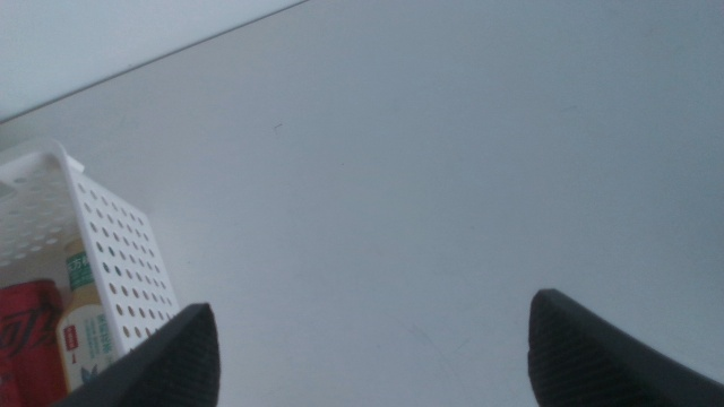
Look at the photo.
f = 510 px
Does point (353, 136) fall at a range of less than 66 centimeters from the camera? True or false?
True
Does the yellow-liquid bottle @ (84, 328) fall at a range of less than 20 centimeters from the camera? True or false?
False
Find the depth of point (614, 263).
42 centimeters
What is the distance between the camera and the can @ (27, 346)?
37 centimeters
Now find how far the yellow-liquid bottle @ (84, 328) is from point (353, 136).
27 centimeters
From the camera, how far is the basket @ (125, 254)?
36 centimeters
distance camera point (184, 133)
50 centimeters
